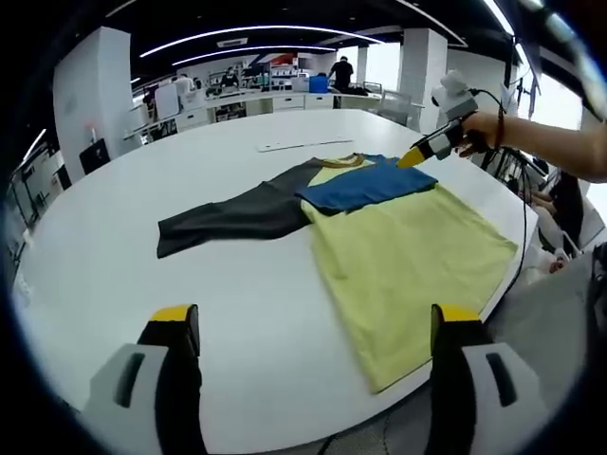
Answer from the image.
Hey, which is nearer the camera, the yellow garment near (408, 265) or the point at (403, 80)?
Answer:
The yellow garment near (408, 265) sits closer.
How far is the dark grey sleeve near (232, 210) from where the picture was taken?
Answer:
Estimated at 298mm.
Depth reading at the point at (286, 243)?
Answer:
About 259mm.
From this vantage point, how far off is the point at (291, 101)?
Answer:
Depth: 2112mm.
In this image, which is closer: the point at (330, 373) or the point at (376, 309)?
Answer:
The point at (330, 373) sits closer.
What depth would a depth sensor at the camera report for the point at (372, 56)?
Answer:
Depth: 4333mm.
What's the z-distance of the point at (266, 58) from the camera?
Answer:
About 4619mm.
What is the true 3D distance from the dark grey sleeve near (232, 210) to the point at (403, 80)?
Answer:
Close to 5014mm.
